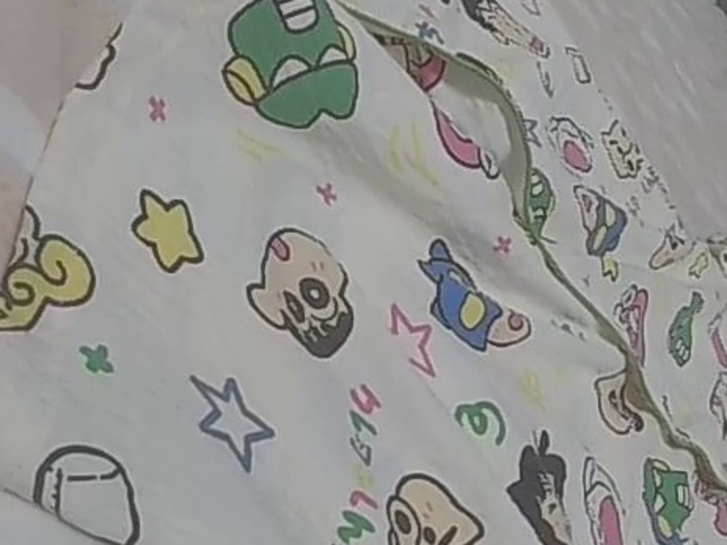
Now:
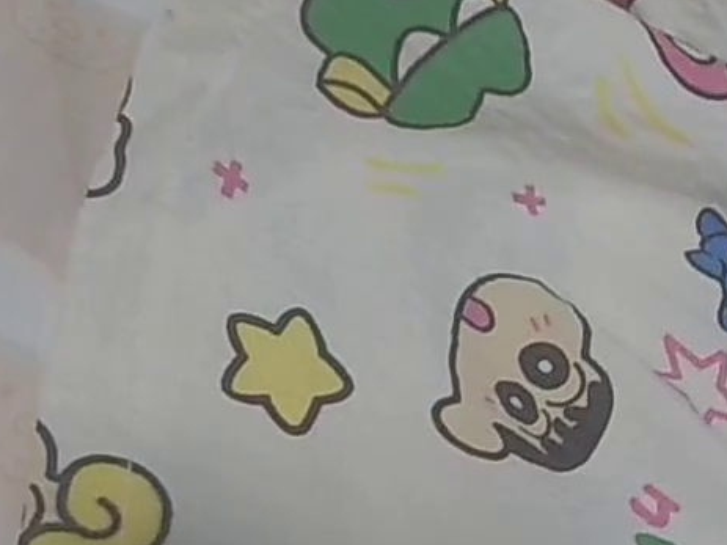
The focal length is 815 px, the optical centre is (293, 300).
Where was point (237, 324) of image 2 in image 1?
[145, 195]
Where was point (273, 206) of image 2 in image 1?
[177, 135]
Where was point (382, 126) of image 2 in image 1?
[252, 112]
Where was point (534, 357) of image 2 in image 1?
[309, 285]
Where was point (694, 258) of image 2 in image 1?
[423, 265]
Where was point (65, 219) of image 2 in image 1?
[56, 95]
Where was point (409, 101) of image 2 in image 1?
[273, 101]
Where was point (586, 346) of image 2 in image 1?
[342, 290]
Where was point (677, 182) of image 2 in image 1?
[423, 213]
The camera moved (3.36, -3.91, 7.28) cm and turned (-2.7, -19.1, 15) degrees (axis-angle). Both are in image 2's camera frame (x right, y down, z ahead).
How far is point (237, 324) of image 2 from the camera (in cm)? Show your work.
In image 1: (145, 195)
Lens distortion: small
Without the rotation = (145, 195) rotated by (2.7, 19.1, -15) degrees = (389, 163)
Disparity in y = 163 - 324 = -161 px
Pixels from centre = 163 - 300 = -137 px
Depth = (focal length × move down - pixels from centre × move ahead) / disparity = (815 × (-3.91) - (-137) × 7.28) / (-161) = (-3186.65 - (-997.36)) / (-161) = -2189.29 / (-161) = 13.6 cm
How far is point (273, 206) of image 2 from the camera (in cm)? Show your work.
In image 1: (177, 135)
Lens distortion: small
Without the rotation = (177, 135) rotated by (2.7, 19.1, -15) degrees = (404, 95)
Disparity in x = 404 - 273 = 131 px
Pixels from centre = 404 - 293 = 111 px
Depth = (focal length × move right - pixels from centre × move ahead) / disparity = (815 × 3.36 - 111 × 7.28) / 131 = (2738.4 - 808.08) / 131 = 1930.32 / 131 = 14.7 cm
